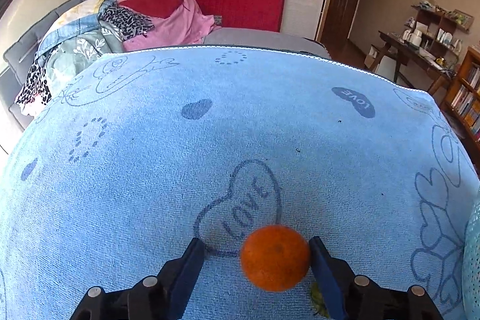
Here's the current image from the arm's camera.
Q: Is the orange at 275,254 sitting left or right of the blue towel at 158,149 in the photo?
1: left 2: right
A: 2
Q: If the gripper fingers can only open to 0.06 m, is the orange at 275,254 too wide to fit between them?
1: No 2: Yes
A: 1
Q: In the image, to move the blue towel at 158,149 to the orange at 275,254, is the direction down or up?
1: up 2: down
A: 2
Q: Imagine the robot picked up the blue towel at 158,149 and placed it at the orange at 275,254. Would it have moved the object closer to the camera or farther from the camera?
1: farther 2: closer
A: 2
